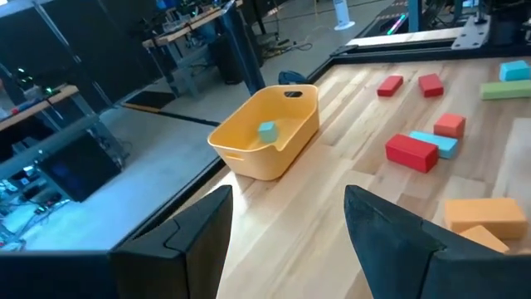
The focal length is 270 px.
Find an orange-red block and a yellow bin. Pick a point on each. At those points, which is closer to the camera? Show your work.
Orange-red block: pixel (410, 152), depth ≈ 36.1 cm
Yellow bin: pixel (259, 160), depth ≈ 42.1 cm
Compare the depths: 36.1 < 42.1
Closer to the camera: orange-red block
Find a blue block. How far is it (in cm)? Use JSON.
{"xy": [446, 144], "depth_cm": 36.6}
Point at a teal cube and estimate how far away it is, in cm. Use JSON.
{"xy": [268, 132], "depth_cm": 53.4}
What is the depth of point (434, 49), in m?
0.592
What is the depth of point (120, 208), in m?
2.080
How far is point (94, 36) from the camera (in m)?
3.765
